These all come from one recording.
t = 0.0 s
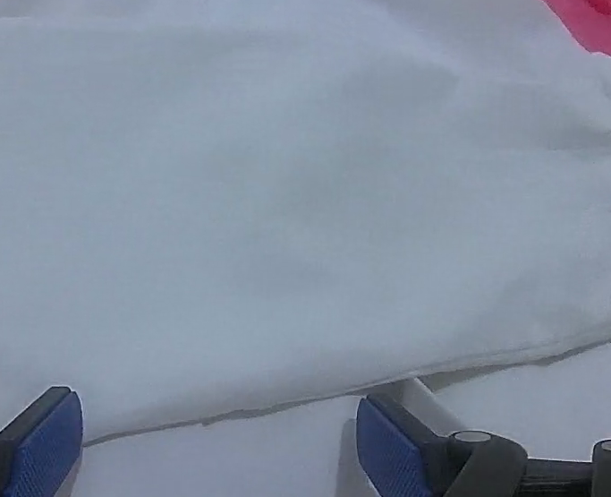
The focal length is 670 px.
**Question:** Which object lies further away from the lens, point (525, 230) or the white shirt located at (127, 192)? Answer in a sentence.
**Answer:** That's point (525, 230).

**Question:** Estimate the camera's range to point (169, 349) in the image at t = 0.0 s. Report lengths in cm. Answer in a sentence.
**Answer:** It's roughly 17 centimeters from the lens.

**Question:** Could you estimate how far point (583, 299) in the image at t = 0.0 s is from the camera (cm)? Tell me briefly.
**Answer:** Approximately 21 centimeters.

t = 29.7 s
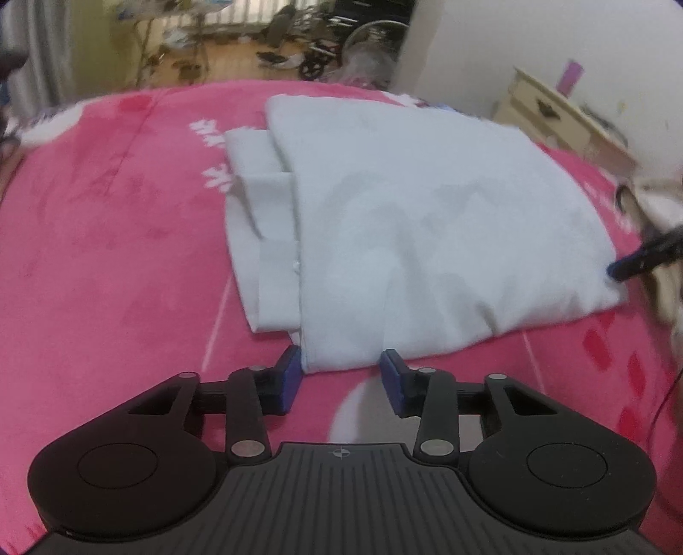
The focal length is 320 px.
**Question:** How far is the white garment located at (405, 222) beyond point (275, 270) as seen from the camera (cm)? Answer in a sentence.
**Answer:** It's 4 centimeters farther away.

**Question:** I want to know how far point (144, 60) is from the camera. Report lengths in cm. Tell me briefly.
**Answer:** Looks like 124 centimeters.

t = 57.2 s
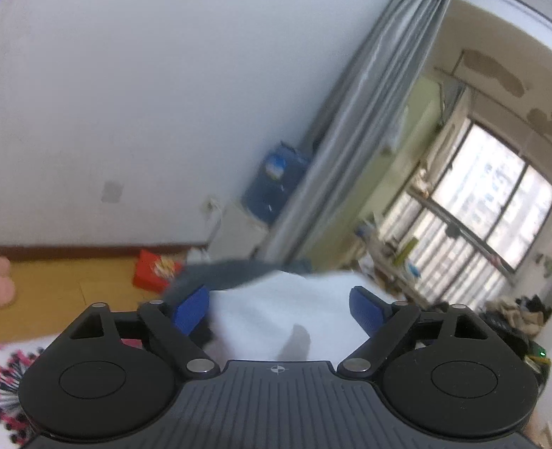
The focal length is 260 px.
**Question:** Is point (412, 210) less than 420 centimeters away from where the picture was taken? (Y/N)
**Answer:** Y.

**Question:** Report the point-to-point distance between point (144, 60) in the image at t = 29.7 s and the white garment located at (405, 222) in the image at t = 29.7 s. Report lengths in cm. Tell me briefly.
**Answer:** ~202 centimeters

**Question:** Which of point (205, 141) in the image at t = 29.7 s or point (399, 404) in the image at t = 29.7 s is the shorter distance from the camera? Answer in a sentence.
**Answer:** The closer one is point (399, 404) in the image at t = 29.7 s.

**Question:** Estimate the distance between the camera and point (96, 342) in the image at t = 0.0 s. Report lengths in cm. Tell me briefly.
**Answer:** Roughly 16 centimeters.

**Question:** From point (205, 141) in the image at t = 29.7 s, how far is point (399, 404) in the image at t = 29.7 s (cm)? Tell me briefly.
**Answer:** ~26 centimeters

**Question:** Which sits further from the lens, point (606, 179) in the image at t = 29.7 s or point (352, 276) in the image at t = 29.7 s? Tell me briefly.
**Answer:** Probably point (606, 179) in the image at t = 29.7 s.

